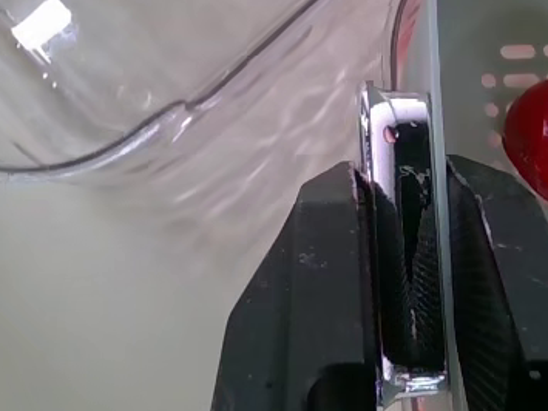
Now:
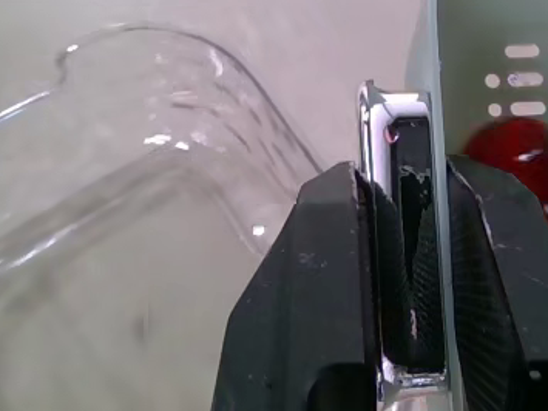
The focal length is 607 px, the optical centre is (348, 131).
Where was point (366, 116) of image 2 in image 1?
moved
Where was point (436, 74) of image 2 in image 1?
moved
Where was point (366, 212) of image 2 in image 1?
on the gripper
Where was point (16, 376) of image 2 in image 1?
[22, 0]
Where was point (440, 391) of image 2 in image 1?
on the gripper
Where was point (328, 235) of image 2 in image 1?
on the gripper
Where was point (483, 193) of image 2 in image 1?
on the gripper
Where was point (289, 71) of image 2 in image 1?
out of view
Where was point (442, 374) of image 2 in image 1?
on the gripper
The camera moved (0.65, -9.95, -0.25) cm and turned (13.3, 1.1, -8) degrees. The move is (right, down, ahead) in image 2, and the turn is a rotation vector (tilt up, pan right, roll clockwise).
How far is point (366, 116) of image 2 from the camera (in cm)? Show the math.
Match in image 1: it moved, so can't triangulate
Depth ≈ 8.8 cm
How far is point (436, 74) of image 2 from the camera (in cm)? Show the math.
Match in image 1: it moved, so can't triangulate
Depth ≈ 8.7 cm
